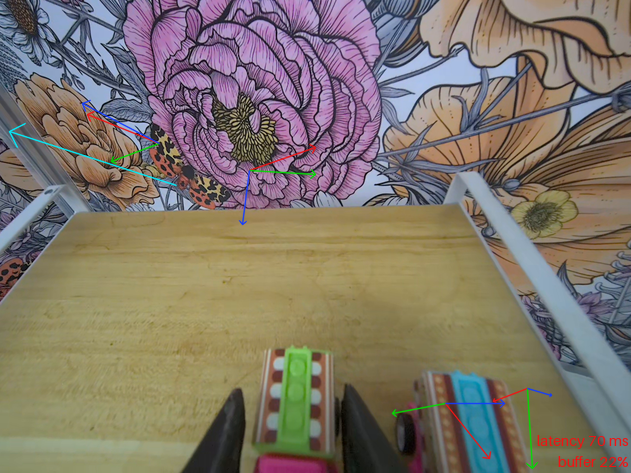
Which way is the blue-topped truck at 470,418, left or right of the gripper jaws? Horizontally, the blue-topped truck at 470,418 is offset from the gripper to the right.
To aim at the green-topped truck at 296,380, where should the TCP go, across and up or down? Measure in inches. To center the green-topped truck at 296,380 on the tool axis, the gripper moves 0.1 inches right and 0.5 inches up.
